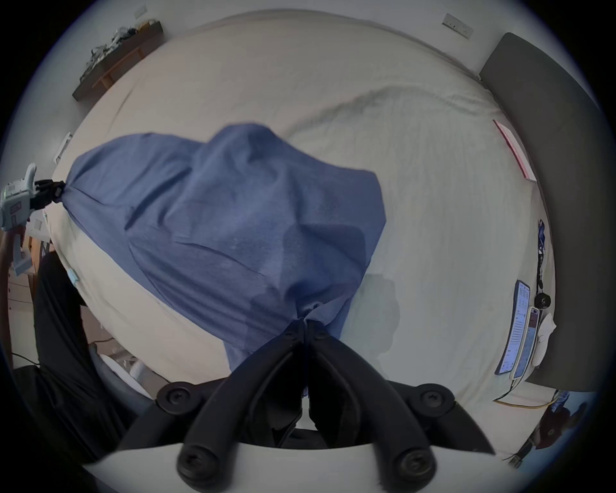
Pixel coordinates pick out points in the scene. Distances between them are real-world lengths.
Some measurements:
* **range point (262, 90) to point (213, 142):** 13 cm
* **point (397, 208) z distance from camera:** 17 cm
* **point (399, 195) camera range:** 17 cm
